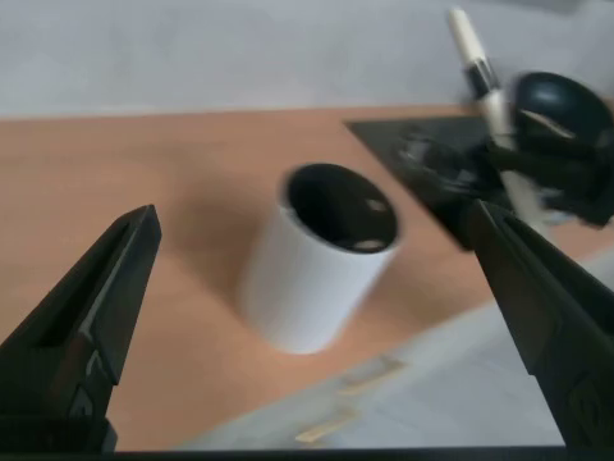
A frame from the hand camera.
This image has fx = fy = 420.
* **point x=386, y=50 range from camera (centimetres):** 97.6
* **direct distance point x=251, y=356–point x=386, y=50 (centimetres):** 77.6
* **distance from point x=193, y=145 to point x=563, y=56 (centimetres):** 117.8
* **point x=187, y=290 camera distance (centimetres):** 54.2
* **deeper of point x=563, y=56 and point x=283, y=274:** point x=563, y=56
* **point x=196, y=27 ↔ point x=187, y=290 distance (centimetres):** 47.8
